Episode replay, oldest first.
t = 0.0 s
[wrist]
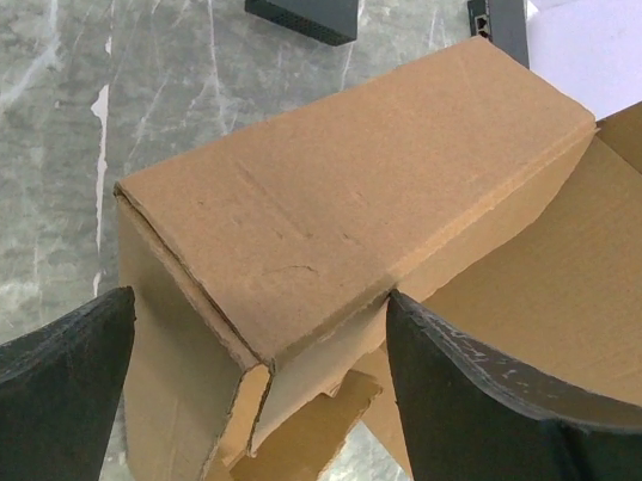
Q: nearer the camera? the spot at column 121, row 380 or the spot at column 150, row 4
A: The spot at column 121, row 380
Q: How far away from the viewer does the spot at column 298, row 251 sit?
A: About 5.1 inches
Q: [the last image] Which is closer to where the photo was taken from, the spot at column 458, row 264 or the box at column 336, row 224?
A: The box at column 336, row 224
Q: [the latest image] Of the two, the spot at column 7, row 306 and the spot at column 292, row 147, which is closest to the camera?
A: The spot at column 292, row 147
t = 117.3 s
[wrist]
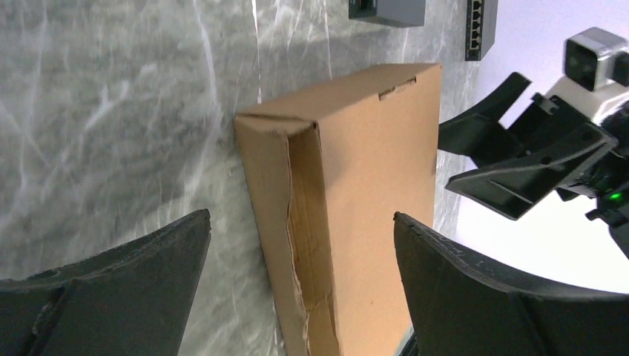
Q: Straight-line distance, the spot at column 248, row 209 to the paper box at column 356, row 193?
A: About 2.8 inches
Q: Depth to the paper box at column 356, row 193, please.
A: About 7.7 inches
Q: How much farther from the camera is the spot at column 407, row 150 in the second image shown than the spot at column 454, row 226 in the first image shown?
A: 3.6 inches
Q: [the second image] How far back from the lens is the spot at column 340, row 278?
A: About 7.7 inches
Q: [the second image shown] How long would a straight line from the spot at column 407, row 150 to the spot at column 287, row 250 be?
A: About 4.7 inches
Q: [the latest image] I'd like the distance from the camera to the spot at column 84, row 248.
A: About 5.4 inches
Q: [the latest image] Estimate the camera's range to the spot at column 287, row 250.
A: About 7.6 inches
